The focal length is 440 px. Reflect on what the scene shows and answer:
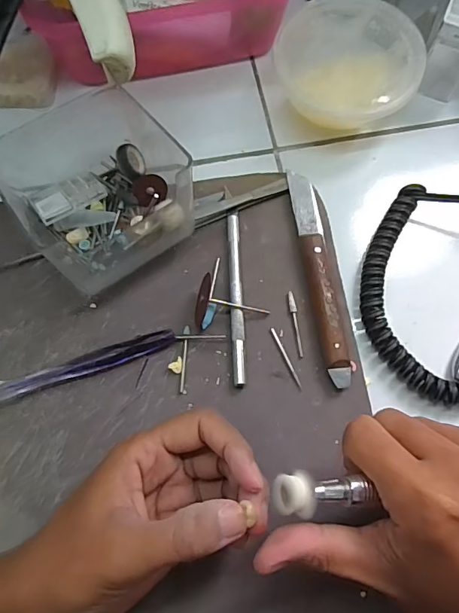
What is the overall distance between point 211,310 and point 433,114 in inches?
9.24

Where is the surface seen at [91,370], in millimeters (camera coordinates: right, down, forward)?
(-86, 40, 278)

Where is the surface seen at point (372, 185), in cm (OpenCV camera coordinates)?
(10.5, -8.9, 32.8)

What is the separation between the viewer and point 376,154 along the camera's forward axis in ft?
1.103

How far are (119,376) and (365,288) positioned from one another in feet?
0.554

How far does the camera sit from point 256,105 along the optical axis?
347 mm

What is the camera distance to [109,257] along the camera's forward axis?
0.279m

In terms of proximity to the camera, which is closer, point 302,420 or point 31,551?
point 31,551

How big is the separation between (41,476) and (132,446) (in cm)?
7.8

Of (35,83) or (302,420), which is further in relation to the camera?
(35,83)

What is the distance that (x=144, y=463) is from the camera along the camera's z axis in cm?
22.1

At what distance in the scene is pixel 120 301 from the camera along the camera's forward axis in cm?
29.7

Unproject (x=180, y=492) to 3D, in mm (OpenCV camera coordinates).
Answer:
(-26, 100, 238)

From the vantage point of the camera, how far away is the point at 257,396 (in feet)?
0.912

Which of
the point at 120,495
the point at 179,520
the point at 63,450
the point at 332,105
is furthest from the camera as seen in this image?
the point at 332,105

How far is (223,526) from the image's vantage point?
0.635 ft

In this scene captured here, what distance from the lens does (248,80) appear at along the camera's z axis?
1.163 ft

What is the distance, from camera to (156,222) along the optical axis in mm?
288

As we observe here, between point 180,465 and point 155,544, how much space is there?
0.052 metres

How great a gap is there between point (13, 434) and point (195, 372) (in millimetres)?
116

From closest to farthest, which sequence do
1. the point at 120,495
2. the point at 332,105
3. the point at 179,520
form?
the point at 179,520, the point at 120,495, the point at 332,105

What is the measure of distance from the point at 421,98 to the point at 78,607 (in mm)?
396
